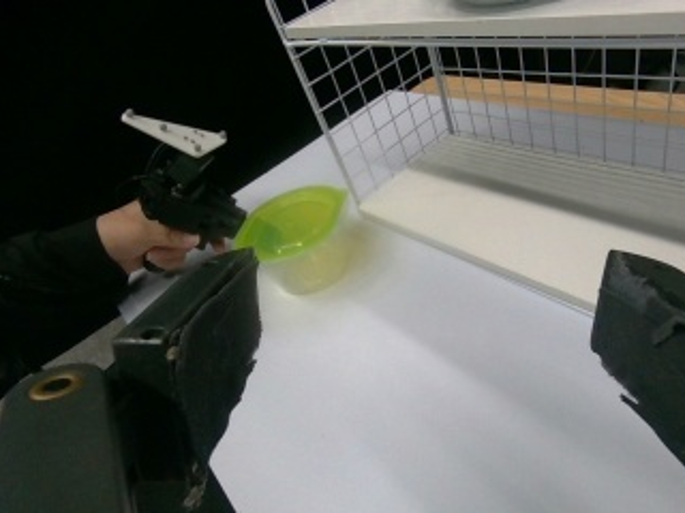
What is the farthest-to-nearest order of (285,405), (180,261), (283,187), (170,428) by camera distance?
(283,187) > (180,261) > (285,405) > (170,428)

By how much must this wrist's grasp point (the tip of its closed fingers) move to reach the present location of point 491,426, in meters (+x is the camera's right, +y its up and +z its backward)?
(0.073, -0.098, -0.167)

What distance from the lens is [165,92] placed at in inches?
43.00

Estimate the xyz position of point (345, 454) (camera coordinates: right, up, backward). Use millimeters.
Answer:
(3, -129, -302)

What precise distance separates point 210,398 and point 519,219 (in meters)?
0.360

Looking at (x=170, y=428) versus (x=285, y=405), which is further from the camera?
(x=285, y=405)

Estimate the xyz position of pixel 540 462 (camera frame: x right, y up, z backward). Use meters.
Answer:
(0.112, -0.116, -0.253)

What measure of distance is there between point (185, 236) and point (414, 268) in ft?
0.777

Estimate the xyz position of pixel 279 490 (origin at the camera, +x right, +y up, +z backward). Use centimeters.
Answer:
(-4.0, -15.0, -30.1)

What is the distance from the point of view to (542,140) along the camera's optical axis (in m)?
0.485

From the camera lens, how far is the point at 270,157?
51.07 inches

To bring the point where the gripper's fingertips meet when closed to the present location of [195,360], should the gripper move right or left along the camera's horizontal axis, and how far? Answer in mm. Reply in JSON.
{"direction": "left", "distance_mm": 40}

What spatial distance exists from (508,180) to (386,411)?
9.78 inches

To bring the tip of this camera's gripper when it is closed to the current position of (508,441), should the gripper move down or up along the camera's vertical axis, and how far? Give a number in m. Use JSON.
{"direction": "down", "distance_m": 0.103}

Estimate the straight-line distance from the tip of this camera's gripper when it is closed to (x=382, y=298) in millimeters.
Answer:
289

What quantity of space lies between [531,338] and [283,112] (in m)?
1.088

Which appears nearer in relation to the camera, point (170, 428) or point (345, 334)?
point (170, 428)

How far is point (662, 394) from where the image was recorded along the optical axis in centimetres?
7.3

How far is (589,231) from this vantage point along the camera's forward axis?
1.134 feet

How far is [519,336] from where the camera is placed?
1.043ft

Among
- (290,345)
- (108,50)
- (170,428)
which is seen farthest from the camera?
(108,50)

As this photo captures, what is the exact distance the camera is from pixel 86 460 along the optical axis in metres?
0.052

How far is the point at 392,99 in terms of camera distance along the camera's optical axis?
2.357 feet

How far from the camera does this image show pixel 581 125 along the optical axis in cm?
47.7

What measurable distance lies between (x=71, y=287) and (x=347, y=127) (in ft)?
1.350

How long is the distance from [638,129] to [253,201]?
0.452m

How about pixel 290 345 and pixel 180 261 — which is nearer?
pixel 290 345
